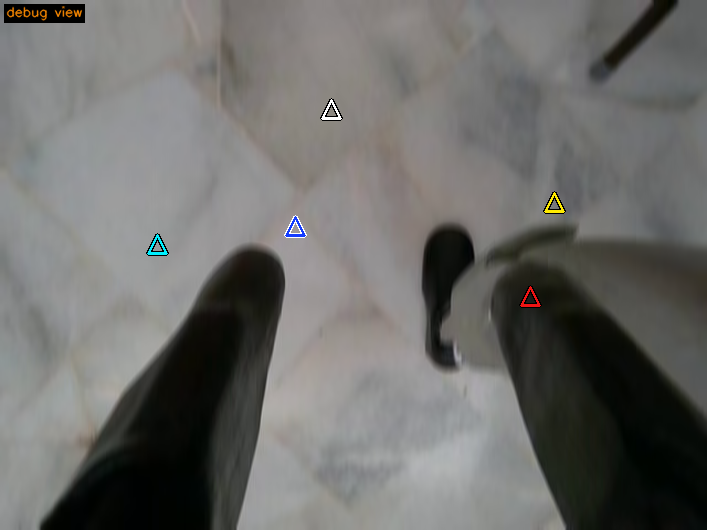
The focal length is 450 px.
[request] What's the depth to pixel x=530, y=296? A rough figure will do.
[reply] 0.09 m
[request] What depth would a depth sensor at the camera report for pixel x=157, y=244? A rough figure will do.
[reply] 0.63 m
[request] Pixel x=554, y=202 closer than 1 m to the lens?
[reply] yes
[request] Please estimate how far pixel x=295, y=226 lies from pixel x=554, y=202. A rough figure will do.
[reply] 0.34 m
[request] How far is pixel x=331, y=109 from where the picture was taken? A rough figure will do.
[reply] 0.59 m
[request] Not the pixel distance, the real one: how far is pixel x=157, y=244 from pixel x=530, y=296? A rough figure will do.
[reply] 0.63 m
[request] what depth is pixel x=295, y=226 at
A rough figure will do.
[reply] 0.61 m
